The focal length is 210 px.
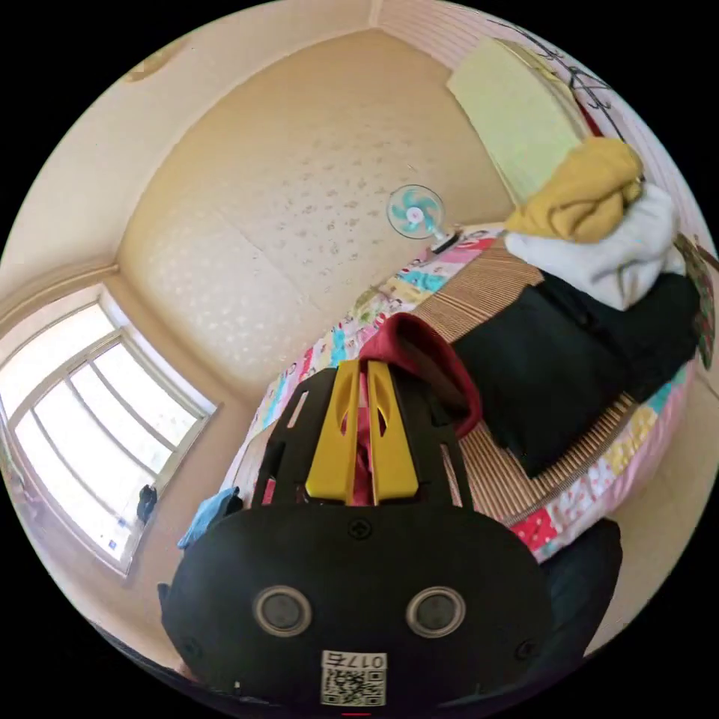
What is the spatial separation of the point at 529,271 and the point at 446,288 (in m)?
0.427

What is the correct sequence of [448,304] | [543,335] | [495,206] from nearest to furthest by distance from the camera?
[543,335] < [448,304] < [495,206]

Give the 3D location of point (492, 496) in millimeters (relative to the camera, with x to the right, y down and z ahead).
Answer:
(233, 223, 276)

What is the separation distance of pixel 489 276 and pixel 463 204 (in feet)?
4.076

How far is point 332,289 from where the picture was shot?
69.54 inches

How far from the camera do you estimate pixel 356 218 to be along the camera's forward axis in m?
1.481

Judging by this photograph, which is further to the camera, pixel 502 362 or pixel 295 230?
pixel 295 230

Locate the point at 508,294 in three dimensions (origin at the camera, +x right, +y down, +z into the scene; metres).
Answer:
(0.516, -0.247, 0.582)

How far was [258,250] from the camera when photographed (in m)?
1.560

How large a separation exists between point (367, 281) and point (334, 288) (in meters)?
0.296

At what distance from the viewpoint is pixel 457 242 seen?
1.233 meters

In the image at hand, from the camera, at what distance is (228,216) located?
4.501ft

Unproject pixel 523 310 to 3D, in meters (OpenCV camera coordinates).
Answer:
(0.401, -0.137, 0.404)

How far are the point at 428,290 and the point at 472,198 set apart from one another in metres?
1.236

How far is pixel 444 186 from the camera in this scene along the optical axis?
128.2 centimetres

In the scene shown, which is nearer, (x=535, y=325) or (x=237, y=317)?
(x=535, y=325)

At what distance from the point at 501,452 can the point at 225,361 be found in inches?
97.53

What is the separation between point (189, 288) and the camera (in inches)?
64.82

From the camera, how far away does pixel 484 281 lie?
0.737 m

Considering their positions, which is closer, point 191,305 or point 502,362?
point 502,362

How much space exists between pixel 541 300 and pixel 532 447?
0.333 meters

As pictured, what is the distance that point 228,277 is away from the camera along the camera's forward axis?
164.6 cm

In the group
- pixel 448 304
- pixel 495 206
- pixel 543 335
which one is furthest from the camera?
pixel 495 206
